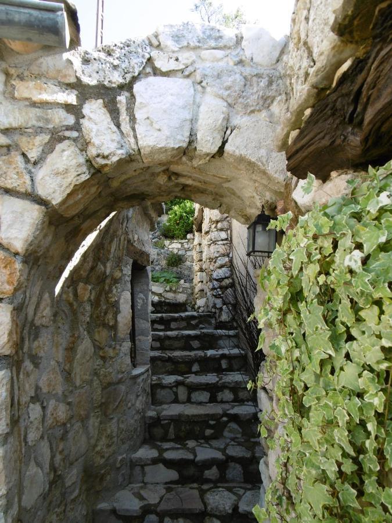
Query: Checking: how far is the worn stone tread near 182,500 from my camera right now? Use a full sentence.
Result: The camera sees the worn stone tread near 182,500 at a depth of 4.54 m.
Query: How far into the scene is the wall-mounted lantern, counting from the camera? Use a full sentence.
Result: The depth of the wall-mounted lantern is 3.42 m.
Query: how long is the worn stone tread near 182,500
Use a full sentence.
Result: The real-world length of the worn stone tread near 182,500 comes to approximately 1.29 m.
Query: how wide is the weathered limestone block near 163,117, more than 0.6 m? Answer yes or no.
Result: no
Query: How big is the stone step near 197,462 along its longest side? Use a full sentence.
Result: A ruler laid along the stone step near 197,462 would read about 1.14 m.
Query: Next: overall length of the weathered limestone block near 163,117. Use a full sentence.
Result: In real life, the weathered limestone block near 163,117 is about 0.46 m long.
Query: Determine whether the wall-mounted lantern is wider than 0.23 m. Answer yes or no.
Result: no
